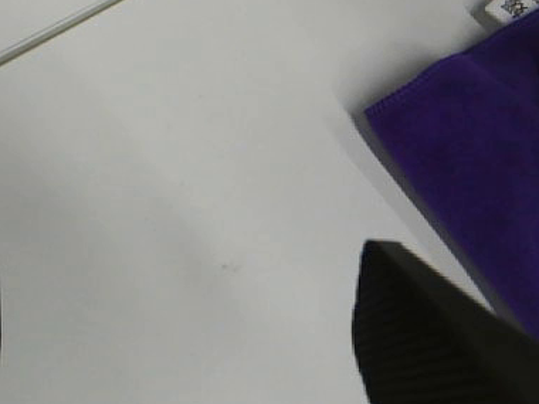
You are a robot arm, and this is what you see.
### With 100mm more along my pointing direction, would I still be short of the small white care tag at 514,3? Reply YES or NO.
YES

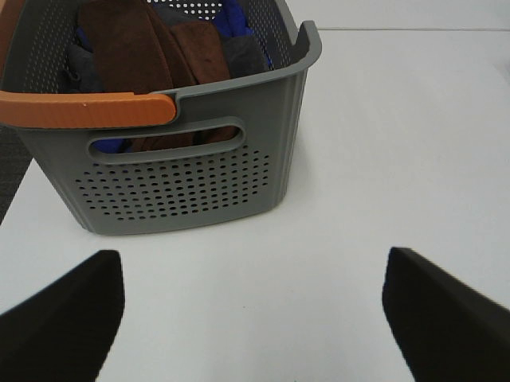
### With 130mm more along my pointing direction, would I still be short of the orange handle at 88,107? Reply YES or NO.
YES

